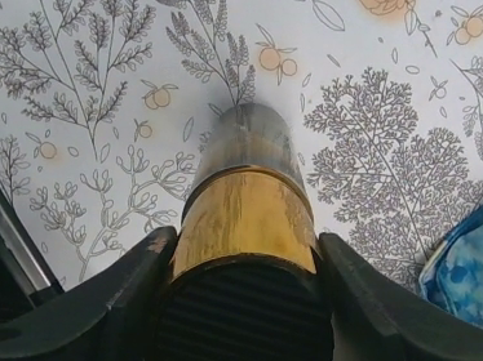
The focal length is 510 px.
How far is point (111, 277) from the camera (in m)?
0.10
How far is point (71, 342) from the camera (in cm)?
6.9
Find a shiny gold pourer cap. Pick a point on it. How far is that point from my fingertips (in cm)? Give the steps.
Where the fingertips would meet: at (246, 243), depth ≈ 14.9 cm
Shiny gold pourer cap: at (242, 331), depth ≈ 10.9 cm
Ahead = object depth − fingertip depth = 10.9 − 14.9 = -4.0 cm
Right of the fingertips ≈ 0.0 cm
Down from the fingertips ≈ 1.4 cm
Total distance = √(ahead² + right² + down²) = √((-4.0)² + 0.0² + 1.4²) = 4.2 cm
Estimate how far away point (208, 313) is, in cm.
10.8
